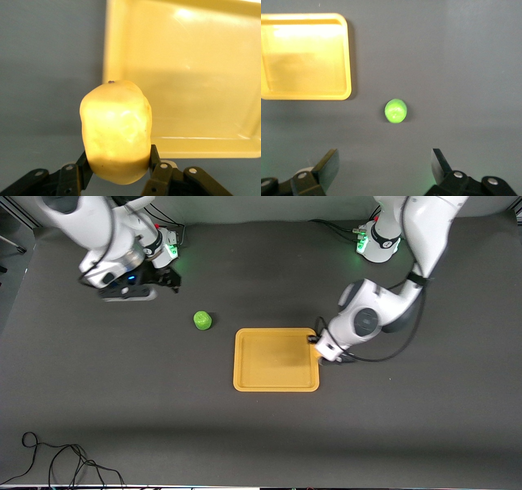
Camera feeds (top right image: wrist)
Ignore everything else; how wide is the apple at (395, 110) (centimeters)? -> That'd be about 7.4 centimeters.
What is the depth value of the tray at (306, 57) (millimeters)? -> About 527 millimeters.
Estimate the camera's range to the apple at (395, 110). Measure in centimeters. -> About 49.5 centimeters from the camera.
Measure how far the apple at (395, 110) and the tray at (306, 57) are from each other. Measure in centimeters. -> Best guess: 35.1 centimeters.
